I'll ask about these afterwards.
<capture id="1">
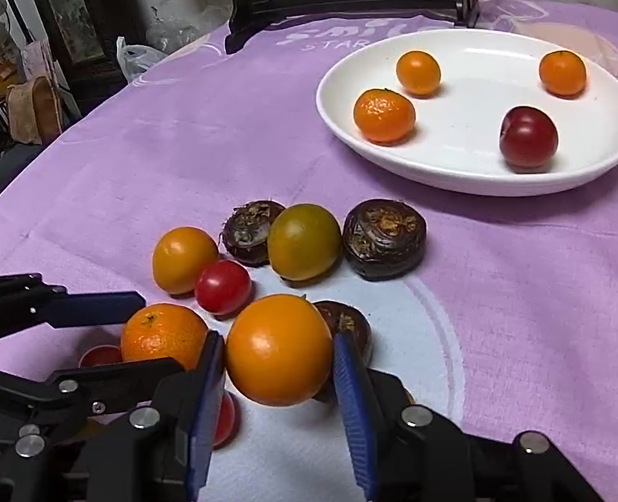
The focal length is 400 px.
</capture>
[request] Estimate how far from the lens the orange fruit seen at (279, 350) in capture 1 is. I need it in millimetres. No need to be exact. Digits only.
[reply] 113
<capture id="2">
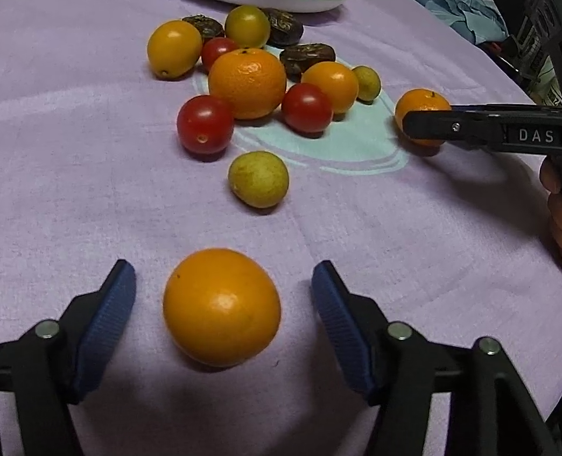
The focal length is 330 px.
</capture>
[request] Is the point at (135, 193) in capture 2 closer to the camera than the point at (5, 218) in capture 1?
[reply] yes
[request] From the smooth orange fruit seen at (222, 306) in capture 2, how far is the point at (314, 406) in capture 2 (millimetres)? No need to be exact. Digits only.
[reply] 53
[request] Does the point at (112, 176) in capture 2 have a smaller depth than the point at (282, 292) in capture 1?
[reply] yes
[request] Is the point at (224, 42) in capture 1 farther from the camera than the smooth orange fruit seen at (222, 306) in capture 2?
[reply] yes
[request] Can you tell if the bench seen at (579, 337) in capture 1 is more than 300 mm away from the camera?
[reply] no
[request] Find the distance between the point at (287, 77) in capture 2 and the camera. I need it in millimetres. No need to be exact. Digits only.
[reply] 218
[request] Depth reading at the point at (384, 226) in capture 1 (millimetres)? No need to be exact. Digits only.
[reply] 192
